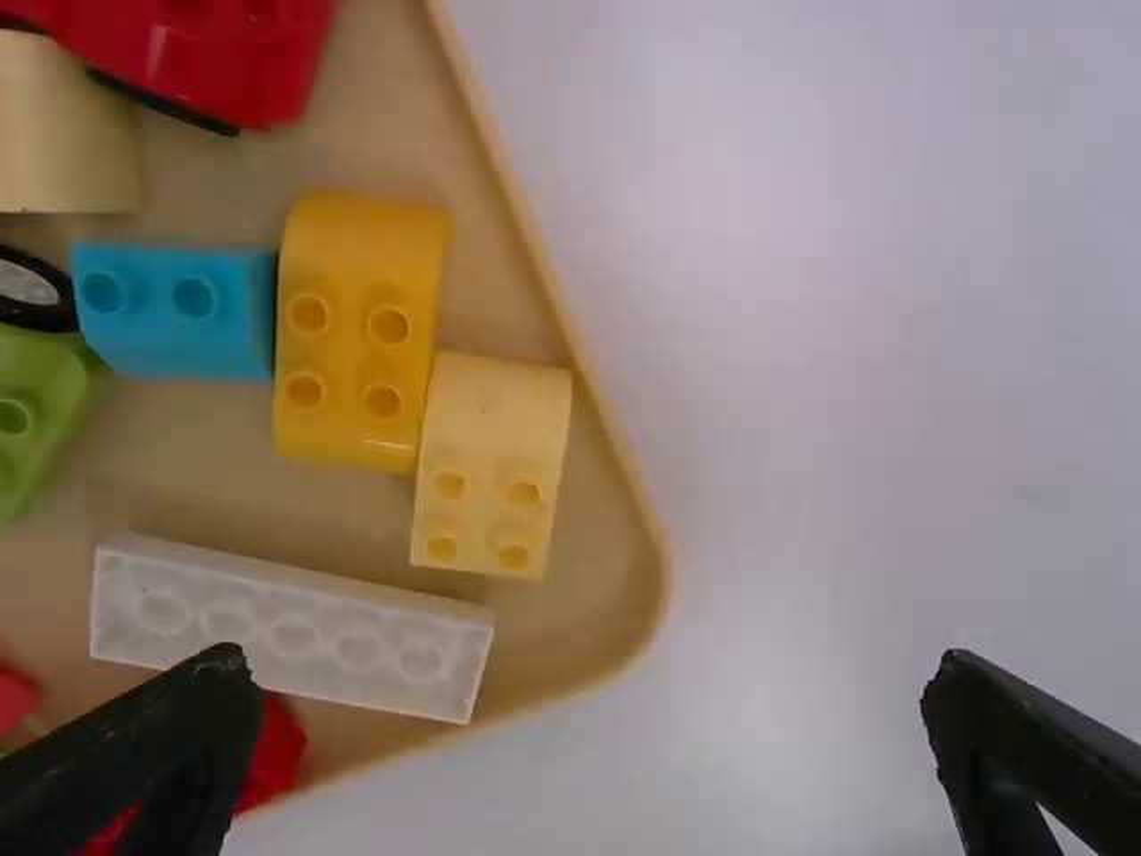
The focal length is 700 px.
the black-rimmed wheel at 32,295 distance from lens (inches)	5.7
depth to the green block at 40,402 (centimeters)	14.5
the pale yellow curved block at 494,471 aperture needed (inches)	1.2
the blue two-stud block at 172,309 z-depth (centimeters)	13.1
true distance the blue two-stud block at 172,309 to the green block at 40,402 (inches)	1.7
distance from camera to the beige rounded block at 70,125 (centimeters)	13.5
